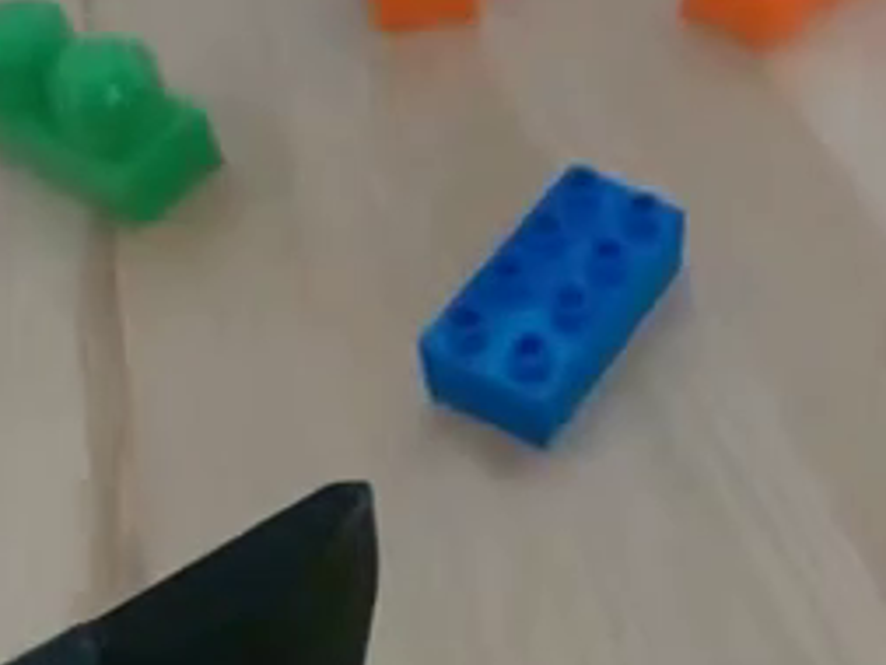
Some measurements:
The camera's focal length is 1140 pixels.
If you subtract the horizontal image position of the green block at <75, 113> from that of the blue block at <527, 337>, measured from the left edge, is the result positive?
yes

From the camera's view, is it untrue that the green block at <75, 113> is not to the left of the blue block at <527, 337>?
yes

Trimming the picture strip by strip from its bottom, does the green block at <75, 113> survive longer than the blue block at <527, 337>?
yes

